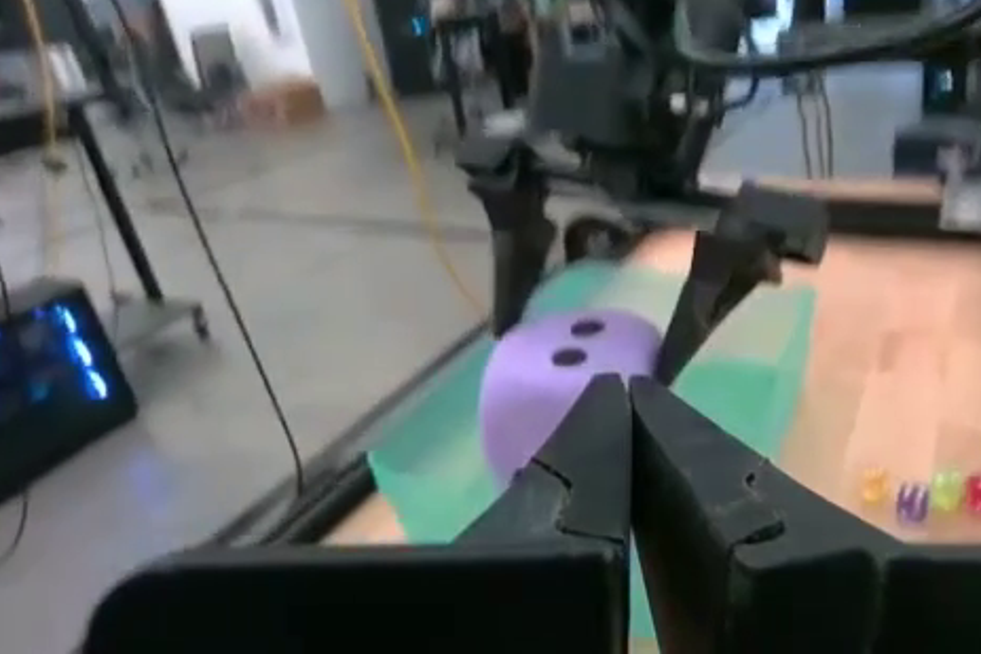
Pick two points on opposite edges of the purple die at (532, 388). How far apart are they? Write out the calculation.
True size ≈ 8.9 cm
Edges: (480, 430), (628, 313)
Size in pixels = √((628 − 480)² + (430 − 313)²) = 189 px
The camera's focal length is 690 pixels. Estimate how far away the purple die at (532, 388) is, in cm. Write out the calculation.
Depth = focal length × true size / size in pixels = 690 × 8.9 / 189 = 32.5 cm
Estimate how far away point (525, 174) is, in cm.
34.1
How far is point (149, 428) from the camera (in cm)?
219.0
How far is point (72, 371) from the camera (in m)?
2.139
